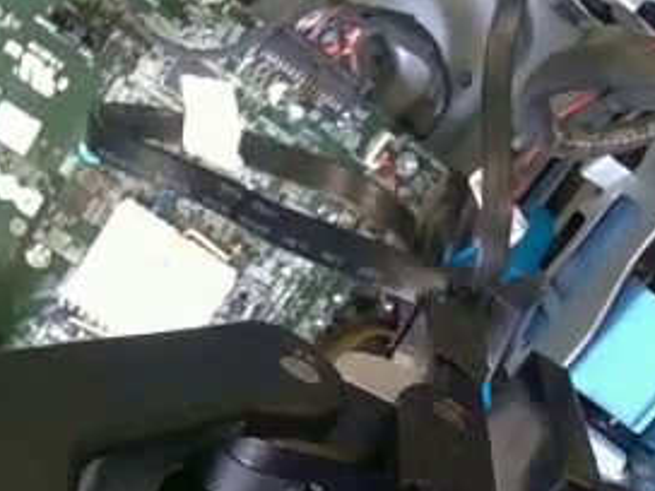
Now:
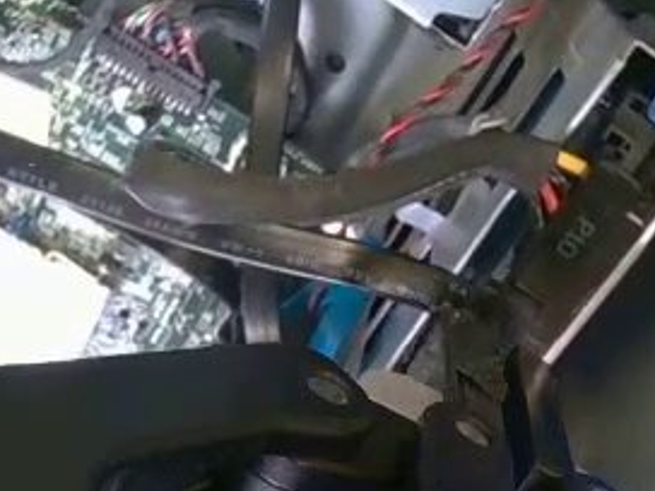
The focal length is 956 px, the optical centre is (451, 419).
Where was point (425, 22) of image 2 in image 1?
[631, 8]
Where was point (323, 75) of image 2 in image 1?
[453, 89]
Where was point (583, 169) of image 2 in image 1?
out of view
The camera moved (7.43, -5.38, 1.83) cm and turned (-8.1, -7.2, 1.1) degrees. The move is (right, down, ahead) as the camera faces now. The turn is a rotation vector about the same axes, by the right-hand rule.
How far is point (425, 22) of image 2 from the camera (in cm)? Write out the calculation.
Same point in image 1: (631, 8)
Lens distortion: small
Corrected for the turn = (631, 8) rotated by (8.1, 7.2, -1.1) degrees = (768, -187)
Parallax in x = 768 − 425 = 343 px
Pixels from centre = 768 − 451 = 317 px
Depth = (focal length × move right − pixels from centre × move ahead) / parallax = (956 × 7.43 − 317 × 1.83) / 343 = (7103.08 − 580.11) / 343 = 6522.97 / 343 = 19.0 cm
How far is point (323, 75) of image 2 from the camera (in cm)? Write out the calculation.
Same point in image 1: (453, 89)
Lens distortion: small
Corrected for the turn = (453, 89) rotated by (8.1, 7.2, -1.1) degrees = (570, -76)
Parallax in x = 570 − 323 = 247 px
Pixels from centre = 570 − 451 = 119 px
Depth = (focal length × move right − pixels from centre × move ahead) / parallax = (956 × 7.43 − 119 × 1.83) / 247 = (7103.08 − 217.77) / 247 = 6885.31 / 247 = 27.9 cm
